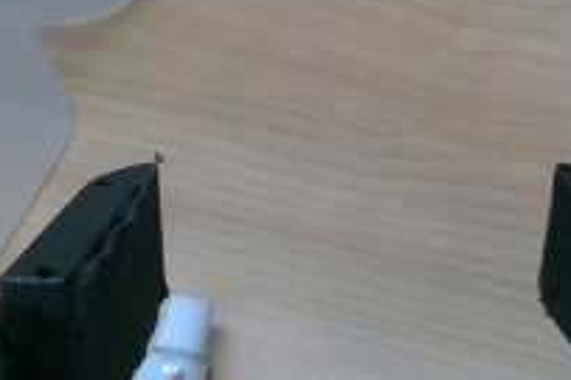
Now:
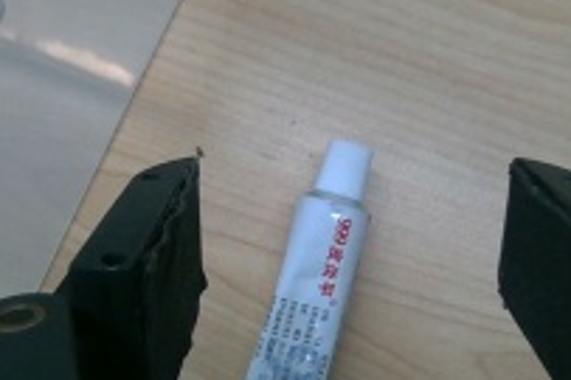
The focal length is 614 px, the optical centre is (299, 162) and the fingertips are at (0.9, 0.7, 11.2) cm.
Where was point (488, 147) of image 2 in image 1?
[335, 297]
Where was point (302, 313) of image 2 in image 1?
out of view
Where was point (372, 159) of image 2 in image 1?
[214, 313]
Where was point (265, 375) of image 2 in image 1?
out of view
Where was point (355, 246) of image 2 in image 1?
out of view
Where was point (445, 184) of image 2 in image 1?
[295, 336]
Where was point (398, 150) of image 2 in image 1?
[246, 307]
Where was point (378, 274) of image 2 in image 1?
out of view
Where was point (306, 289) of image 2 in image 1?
out of view
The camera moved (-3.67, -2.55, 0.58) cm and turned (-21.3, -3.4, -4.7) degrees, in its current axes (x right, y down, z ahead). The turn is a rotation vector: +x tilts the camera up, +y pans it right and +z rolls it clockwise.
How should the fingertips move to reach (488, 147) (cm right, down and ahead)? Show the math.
In image 1: (335, 297)
Lens distortion: small
Corrected for the turn = (335, 297) rotated by (21.3, 3.4, 4.7) degrees = (370, 70)
Shift in x = 370 - 488 = -118 px
Pixels from centre = 370 - 299 = 71 px
Depth = (focal length × move right - pixels from centre × move ahead) / shift = (614 × (-3.67) - 71 × 0.58) / (-118) = (-2253.38 - 41.18) / (-118) = -2294.56 / (-118) = 19.4 cm
Right of the camera = (x - centre x) × depth / focal length = (488 - 299) × 19.4 / 614 = 6.0 cm
Down from the camera = (y - centre y) × depth / focal length = (147 - 162) × 19.4 / 614 = -0.5 cm
From the fingertips = (right, down, depth) - fingertips = (6.0, -0.5, 19.4) - (0.9, 0.7, 11.2) = (5.1, -1.2, 8.2) cm
Is that point where the fingertips would close? no
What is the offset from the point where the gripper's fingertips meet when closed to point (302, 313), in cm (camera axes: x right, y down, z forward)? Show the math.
In image 1: out of view, so can't triangulate
Depth ≈ 16.9 cm
Right of the camera = (x - centre x) × depth / focal length = (302 - 299) × 16.9 / 614 = 0.1 cm
Down from the camera = (y - centre y) × depth / focal length = (313 - 162) × 16.9 / 614 = 4.2 cm
From the fingertips = (right, down, depth) - fingertips = (0.1, 4.2, 16.9) - (0.9, 0.7, 11.2) = (-0.8, 3.5, 5.7) cm
Is that point where the fingertips would close? no
